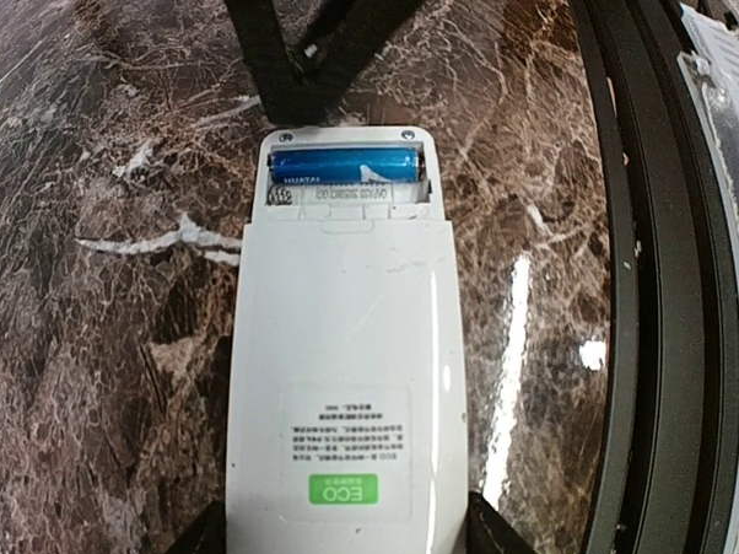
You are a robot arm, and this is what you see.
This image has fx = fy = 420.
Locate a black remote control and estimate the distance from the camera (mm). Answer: I can't find the black remote control in this picture.
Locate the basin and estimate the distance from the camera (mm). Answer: I can't spot any basin.
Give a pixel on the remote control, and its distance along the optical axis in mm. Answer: (344, 407), 90 mm
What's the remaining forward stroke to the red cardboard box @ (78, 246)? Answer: There isn't a red cardboard box in this view.
